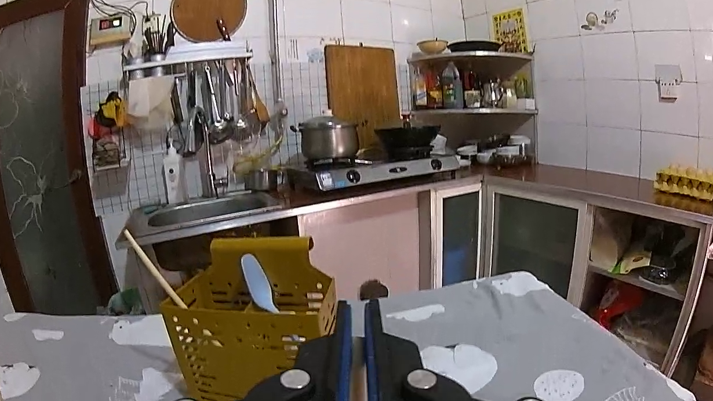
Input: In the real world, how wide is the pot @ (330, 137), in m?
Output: around 0.229 m
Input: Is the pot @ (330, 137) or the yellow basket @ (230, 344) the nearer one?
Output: the yellow basket
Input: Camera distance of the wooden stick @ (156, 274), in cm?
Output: around 29.1 cm
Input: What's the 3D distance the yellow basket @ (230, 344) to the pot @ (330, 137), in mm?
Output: around 1191 mm
